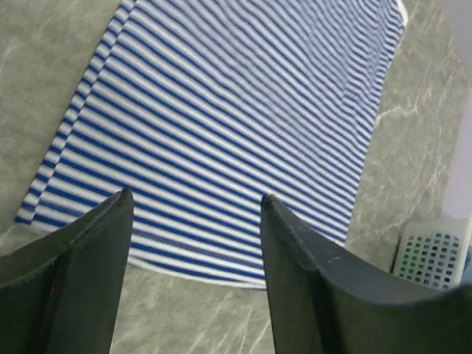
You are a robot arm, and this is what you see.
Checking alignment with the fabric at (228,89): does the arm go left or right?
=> right
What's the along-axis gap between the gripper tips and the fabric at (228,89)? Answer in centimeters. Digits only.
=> 18.9
